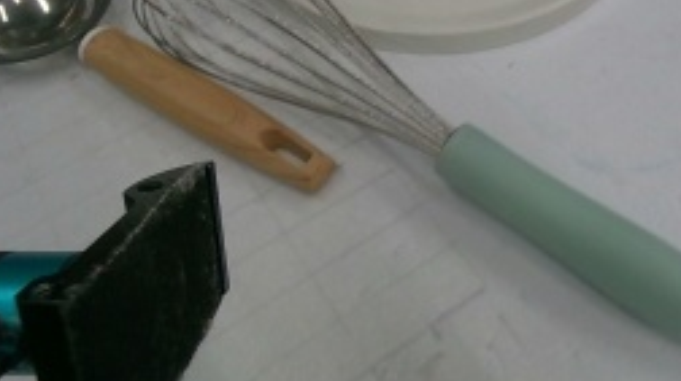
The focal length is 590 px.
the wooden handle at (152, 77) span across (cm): 1.9
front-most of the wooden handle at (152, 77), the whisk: wooden handle
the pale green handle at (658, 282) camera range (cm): 18.3
